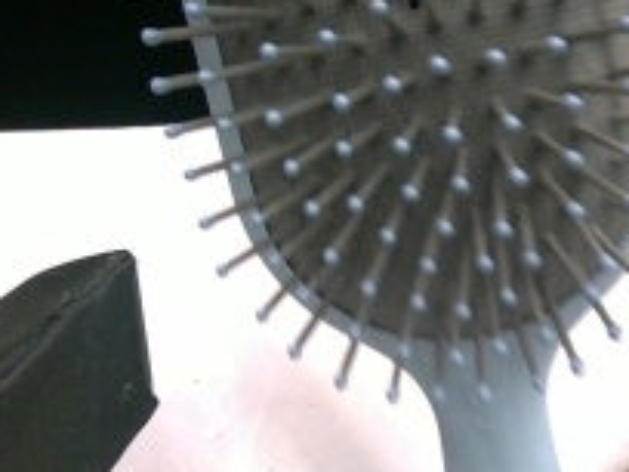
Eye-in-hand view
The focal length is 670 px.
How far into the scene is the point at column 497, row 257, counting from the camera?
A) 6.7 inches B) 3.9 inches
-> B) 3.9 inches
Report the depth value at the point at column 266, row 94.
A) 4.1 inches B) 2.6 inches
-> A) 4.1 inches
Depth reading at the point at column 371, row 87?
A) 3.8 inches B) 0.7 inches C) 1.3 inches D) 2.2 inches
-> A) 3.8 inches
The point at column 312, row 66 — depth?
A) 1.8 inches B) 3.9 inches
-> B) 3.9 inches
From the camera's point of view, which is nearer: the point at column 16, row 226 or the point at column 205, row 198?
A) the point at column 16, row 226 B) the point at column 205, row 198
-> A) the point at column 16, row 226
